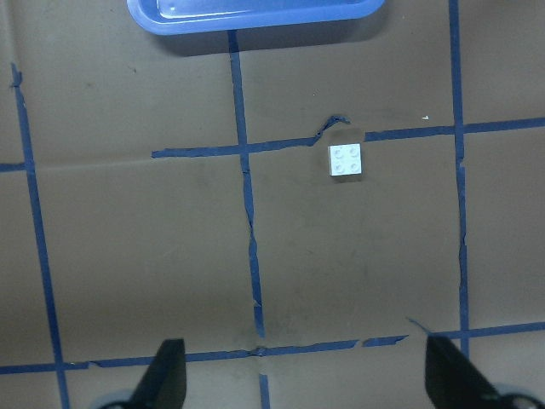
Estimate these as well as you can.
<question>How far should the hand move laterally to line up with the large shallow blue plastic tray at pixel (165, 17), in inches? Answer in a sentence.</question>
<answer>Measured left/right from the fingertips, the large shallow blue plastic tray sits 5.0 inches left.</answer>
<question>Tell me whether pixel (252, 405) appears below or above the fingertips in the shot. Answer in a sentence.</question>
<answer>In the shot, pixel (252, 405) is below the fingertips.</answer>
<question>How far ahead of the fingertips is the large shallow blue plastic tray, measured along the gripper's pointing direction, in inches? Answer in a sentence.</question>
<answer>In the pointing direction, the distance still to close between the jaws and the large shallow blue plastic tray is 11.2 inches.</answer>
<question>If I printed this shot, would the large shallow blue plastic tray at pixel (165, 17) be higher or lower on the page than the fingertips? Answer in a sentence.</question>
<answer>In the shot, the large shallow blue plastic tray at pixel (165, 17) appears higher than the fingertips.</answer>
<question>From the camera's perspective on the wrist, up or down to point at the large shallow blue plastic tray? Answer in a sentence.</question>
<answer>Judging by the wrist camera, the tool tip reaches alignment with the large shallow blue plastic tray by moving up.</answer>
